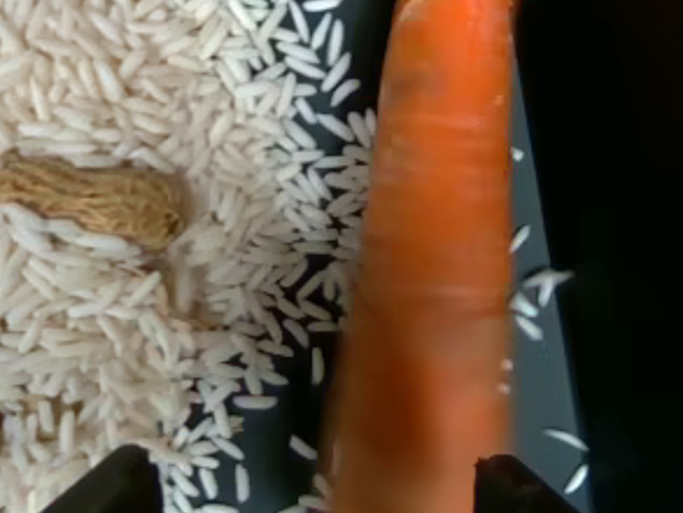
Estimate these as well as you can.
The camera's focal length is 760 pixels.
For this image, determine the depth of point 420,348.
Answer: 4.6 inches
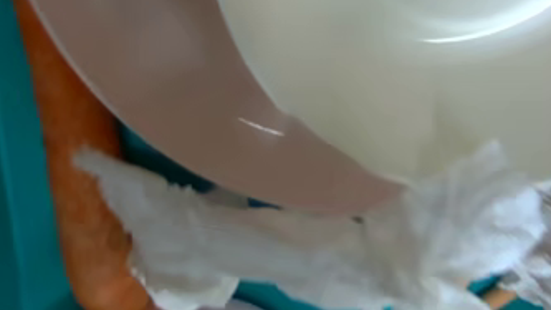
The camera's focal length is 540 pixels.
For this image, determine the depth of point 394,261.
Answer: 4.7 inches
